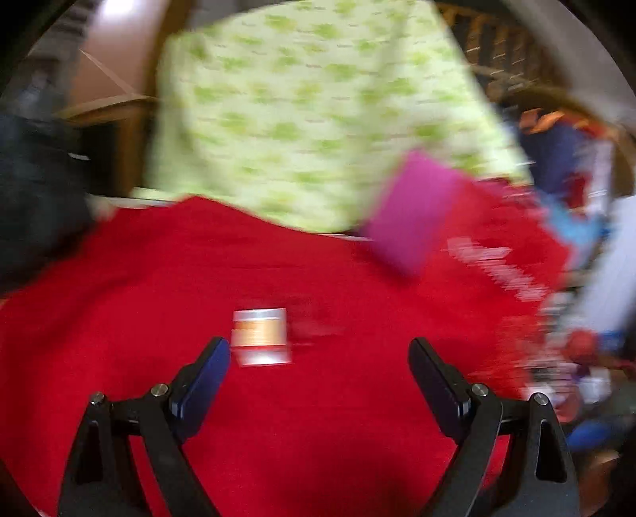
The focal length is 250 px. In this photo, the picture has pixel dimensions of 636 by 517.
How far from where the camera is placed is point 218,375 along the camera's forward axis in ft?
0.32

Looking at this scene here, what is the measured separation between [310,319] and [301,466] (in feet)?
0.88

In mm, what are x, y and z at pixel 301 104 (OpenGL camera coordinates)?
(-67, 692, -830)

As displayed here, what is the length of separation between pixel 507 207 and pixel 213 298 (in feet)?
2.08

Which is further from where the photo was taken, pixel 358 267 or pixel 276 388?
pixel 358 267

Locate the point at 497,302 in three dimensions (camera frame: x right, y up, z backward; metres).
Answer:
(0.429, -0.069, -0.462)

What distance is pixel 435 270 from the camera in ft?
1.73

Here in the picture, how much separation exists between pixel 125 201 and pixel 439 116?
1124 mm

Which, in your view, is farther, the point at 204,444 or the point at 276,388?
the point at 276,388

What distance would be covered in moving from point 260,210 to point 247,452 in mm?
768

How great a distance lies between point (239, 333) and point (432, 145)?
2.683ft

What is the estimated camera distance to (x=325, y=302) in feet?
1.65

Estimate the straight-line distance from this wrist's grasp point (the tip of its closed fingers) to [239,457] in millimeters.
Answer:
225

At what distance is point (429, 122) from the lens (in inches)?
26.08

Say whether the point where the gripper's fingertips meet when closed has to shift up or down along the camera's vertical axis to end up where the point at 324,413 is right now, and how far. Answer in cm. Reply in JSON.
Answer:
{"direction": "down", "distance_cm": 15.9}

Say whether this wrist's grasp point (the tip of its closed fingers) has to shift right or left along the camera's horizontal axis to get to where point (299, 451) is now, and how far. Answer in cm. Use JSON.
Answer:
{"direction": "left", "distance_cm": 2.3}

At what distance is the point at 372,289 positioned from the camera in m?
0.58

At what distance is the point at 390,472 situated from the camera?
22.8cm

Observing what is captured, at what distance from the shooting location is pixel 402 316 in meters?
0.51

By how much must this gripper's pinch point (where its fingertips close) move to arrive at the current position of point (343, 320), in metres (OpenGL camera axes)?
(0.051, -0.058, -0.337)

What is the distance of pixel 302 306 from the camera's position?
47.9cm

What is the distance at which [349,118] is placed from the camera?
0.89 metres

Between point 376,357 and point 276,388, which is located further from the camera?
point 376,357

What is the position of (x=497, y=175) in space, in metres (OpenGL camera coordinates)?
(0.543, 0.295, -0.542)

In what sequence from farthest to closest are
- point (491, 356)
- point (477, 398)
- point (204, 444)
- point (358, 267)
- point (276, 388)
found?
point (358, 267) > point (491, 356) > point (276, 388) > point (204, 444) > point (477, 398)

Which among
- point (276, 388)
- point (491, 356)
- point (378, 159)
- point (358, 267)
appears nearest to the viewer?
point (276, 388)

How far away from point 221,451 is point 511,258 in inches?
25.03
